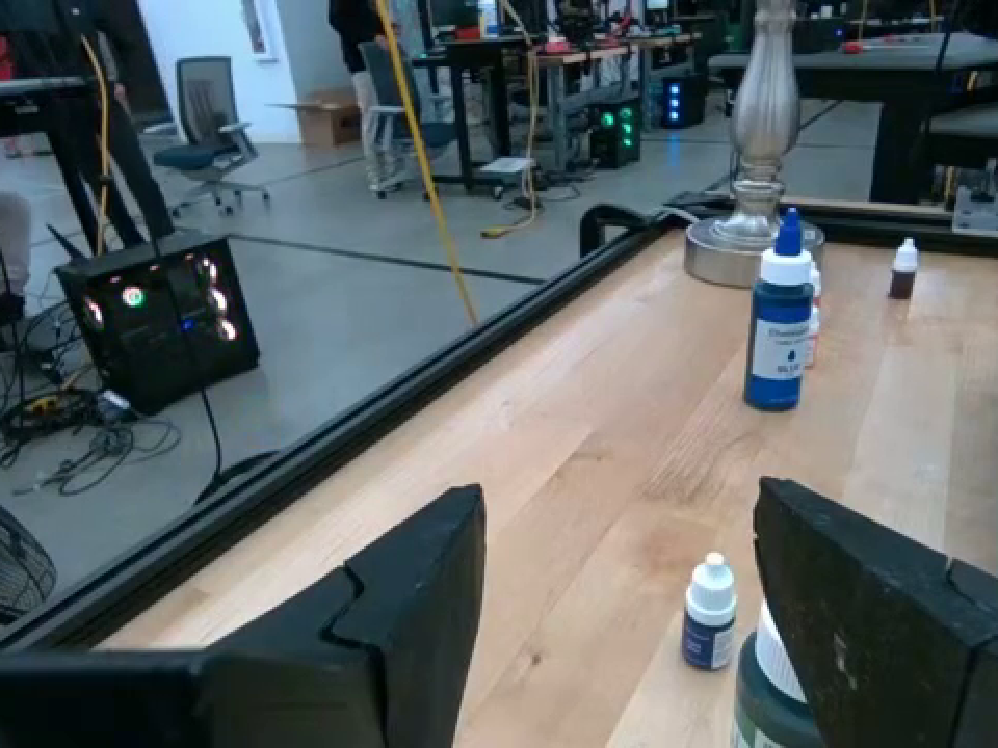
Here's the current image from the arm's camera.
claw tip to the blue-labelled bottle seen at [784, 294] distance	11.9 in
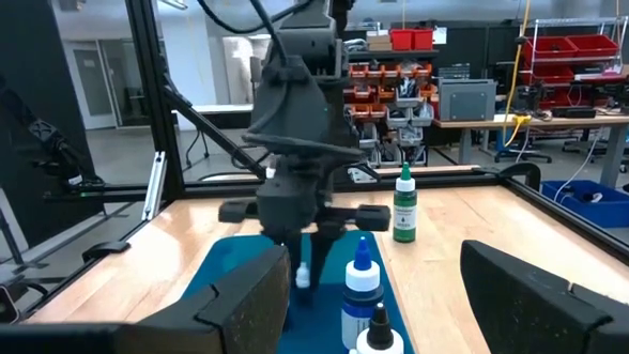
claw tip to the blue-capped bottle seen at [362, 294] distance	6.7 in
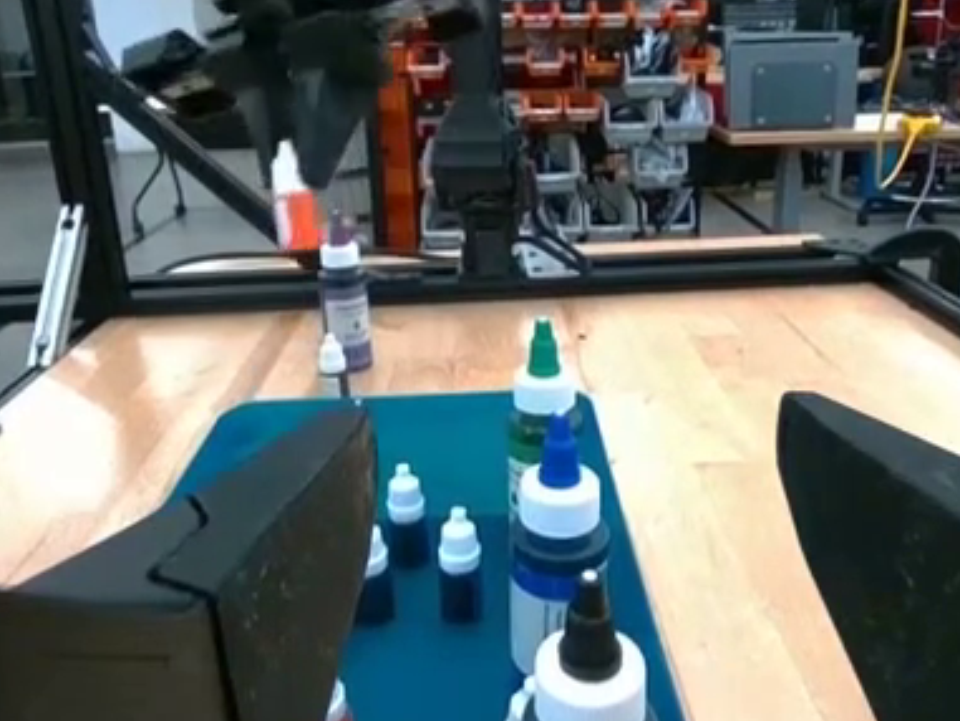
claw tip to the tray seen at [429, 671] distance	10.4 in
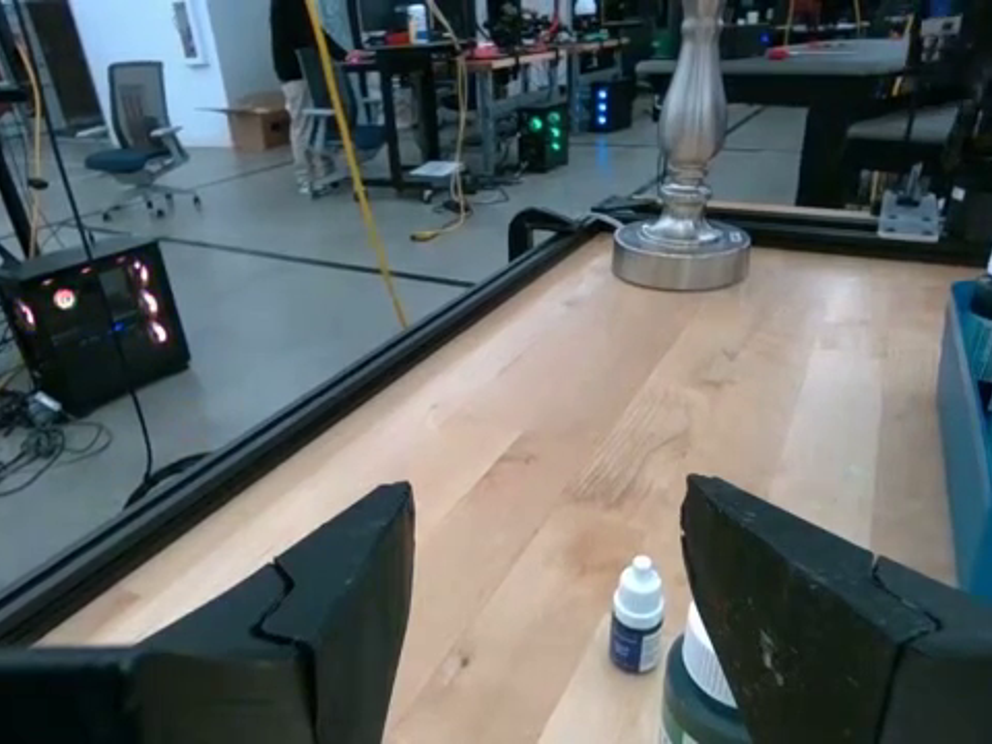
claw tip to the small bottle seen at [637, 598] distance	5.7 in
